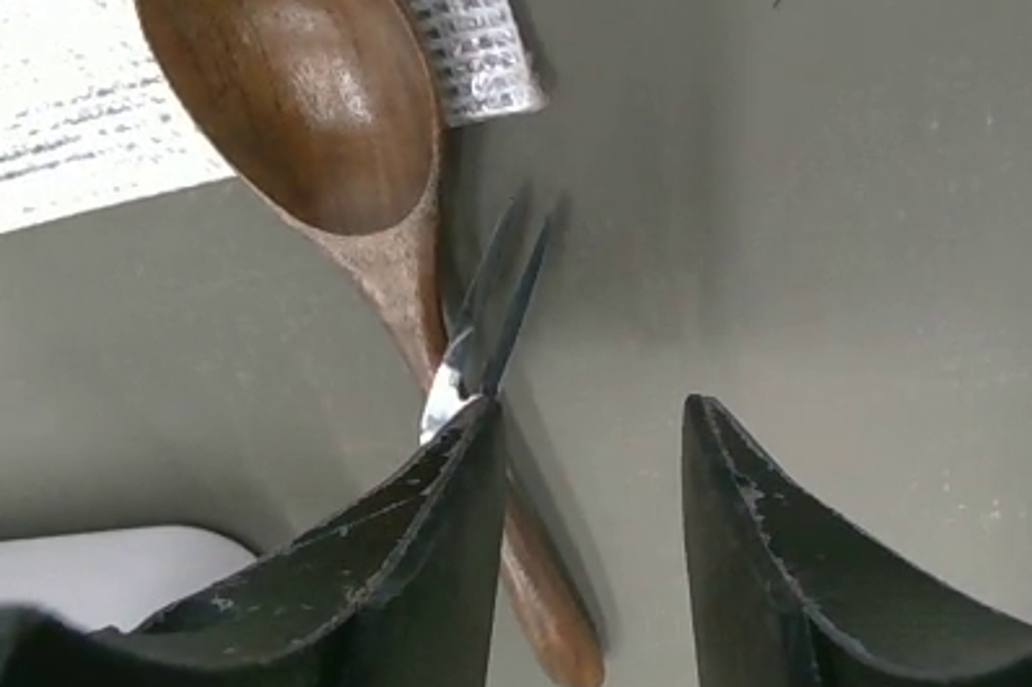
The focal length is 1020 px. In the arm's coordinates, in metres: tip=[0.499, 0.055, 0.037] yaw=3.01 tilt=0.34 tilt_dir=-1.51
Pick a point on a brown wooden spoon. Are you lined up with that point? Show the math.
Brown wooden spoon: at (281, 29)
Where the gripper would land: (599, 352)
Error right in the picture ≈ -0.039 m
Error up in the picture ≈ 0.055 m
Picture right, in the arm's axes = (cos(yaw), sin(yaw)) = (cos(3.01), sin(3.01)) = (-0.991, 0.131)
Picture up, in the arm's axes = (-sin(yaw), cos(yaw)) = (-0.131, -0.991)
Move = error right × picture right + error up × picture up = -0.039 × (-0.991, 0.131) + 0.055 × (-0.131, -0.991) = (0.031, -0.060) m
Goal = tip + move = (0.499, 0.055) + (0.031, -0.060) = (0.530, -0.005) m
Length of the move = √(0.031² + (-0.060)²) = 0.068 m
Lined up (within 0.02 m)? 0.068 ≥ 0.02, so no
